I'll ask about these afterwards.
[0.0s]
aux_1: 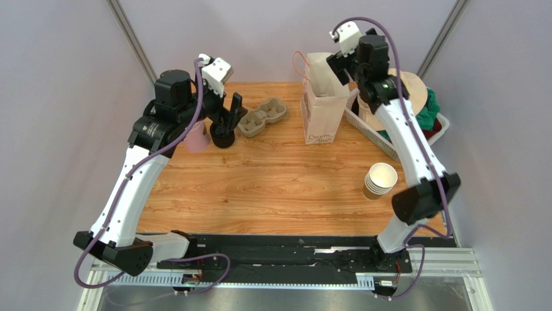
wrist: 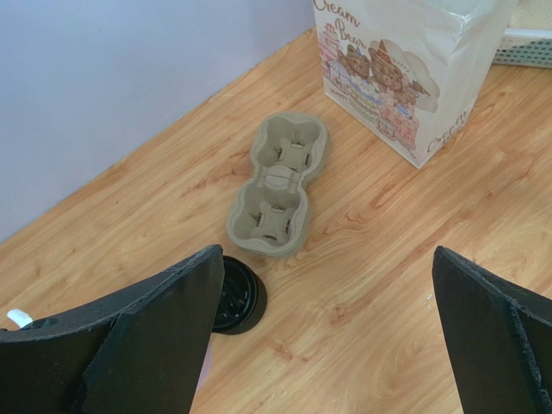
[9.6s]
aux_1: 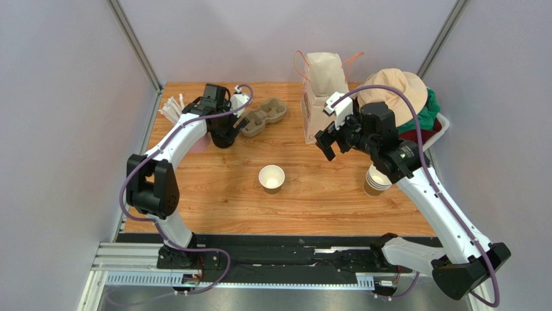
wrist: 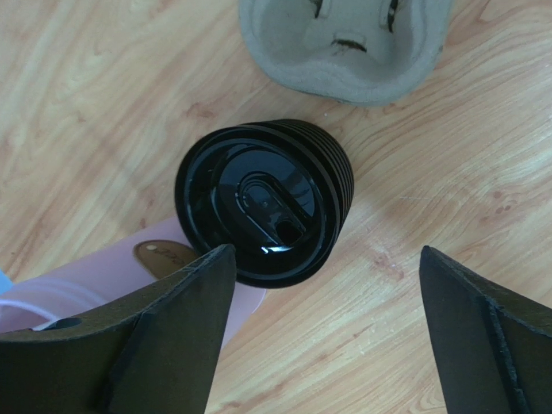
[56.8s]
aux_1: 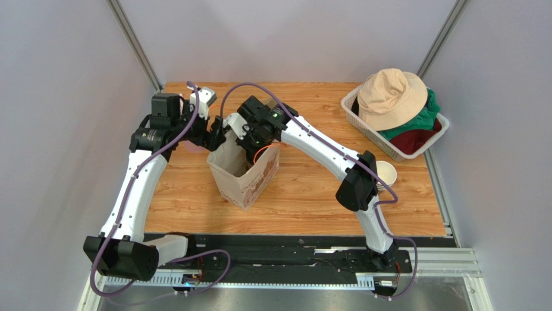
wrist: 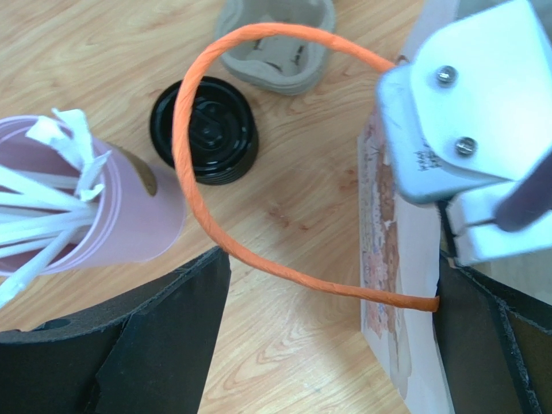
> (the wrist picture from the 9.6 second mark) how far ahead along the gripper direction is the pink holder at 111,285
7 mm
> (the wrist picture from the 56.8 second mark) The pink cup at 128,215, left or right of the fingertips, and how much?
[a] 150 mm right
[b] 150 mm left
[b] 150 mm left
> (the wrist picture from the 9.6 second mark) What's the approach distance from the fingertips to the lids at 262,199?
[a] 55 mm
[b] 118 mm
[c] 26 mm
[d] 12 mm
[a] 55 mm
